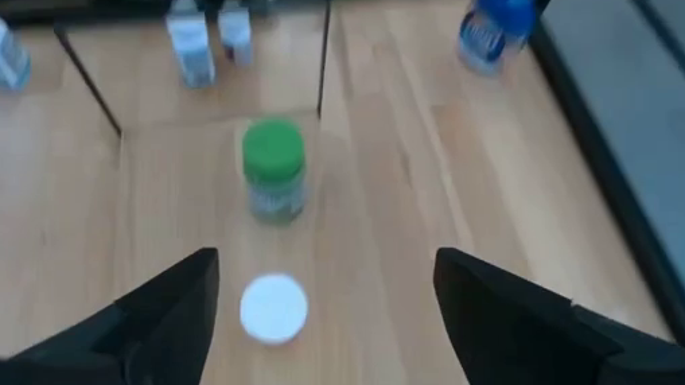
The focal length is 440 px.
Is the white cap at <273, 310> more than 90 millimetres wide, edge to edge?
Nope.
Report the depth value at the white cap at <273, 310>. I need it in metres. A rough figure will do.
The white cap at <273, 310> sits about 0.30 metres away.
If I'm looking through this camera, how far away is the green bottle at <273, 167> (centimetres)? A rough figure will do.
31 centimetres, roughly.
